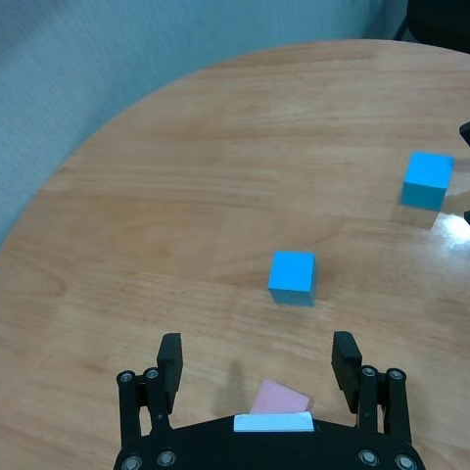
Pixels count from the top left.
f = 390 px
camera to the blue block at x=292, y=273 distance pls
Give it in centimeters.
The blue block at x=292, y=273 sits about 27.5 centimeters away.
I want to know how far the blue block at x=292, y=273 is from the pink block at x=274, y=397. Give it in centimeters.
The distance is about 8.4 centimeters.
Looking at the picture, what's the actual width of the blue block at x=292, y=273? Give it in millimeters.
About 33 millimeters across.
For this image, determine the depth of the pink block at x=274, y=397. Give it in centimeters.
The pink block at x=274, y=397 sits about 23.7 centimeters away.
